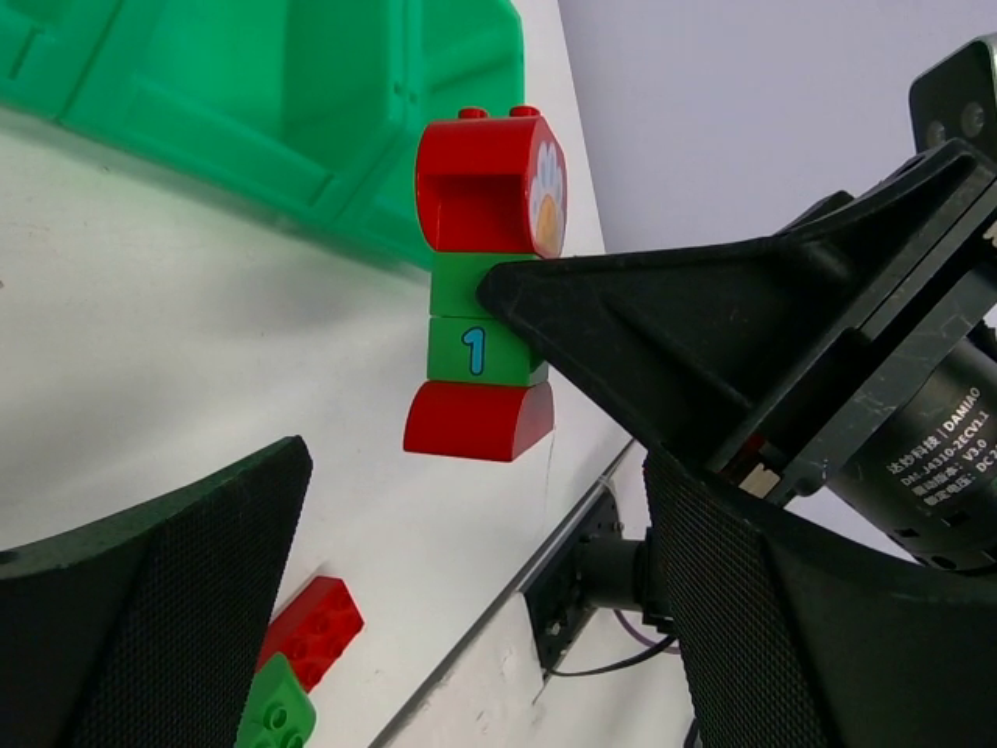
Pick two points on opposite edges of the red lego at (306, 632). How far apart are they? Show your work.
Actual span ≈ 3.7 cm
Endpoints: (282, 612), (337, 657)
Span in pixels = √((337 - 282)² + (657 - 612)²) = 71 px
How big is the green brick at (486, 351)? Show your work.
Actual span ≈ 3.0 cm
Endpoints: (428, 347), (534, 355)
Span in pixels = √((534 - 428)² + (355 - 347)²) = 106 px
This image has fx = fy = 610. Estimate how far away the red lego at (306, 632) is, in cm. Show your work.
Distance = focal length · actual span / span in pixels = 610 · 3.7 / 71 = 31.8 cm
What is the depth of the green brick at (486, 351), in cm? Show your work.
Distance = focal length · actual span / span in pixels = 610 · 3.0 / 106 = 17.3 cm
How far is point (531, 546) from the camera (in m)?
0.516
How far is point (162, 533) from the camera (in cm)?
8.9
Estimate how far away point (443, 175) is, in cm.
15.8
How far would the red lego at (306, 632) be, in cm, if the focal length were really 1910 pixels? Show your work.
Distance = focal length · actual span / span in pixels = 1910 · 3.7 / 71 = 99.5 cm
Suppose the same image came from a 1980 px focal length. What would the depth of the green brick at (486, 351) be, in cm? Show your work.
Distance = focal length · actual span / span in pixels = 1980 · 3.0 / 106 = 56.0 cm
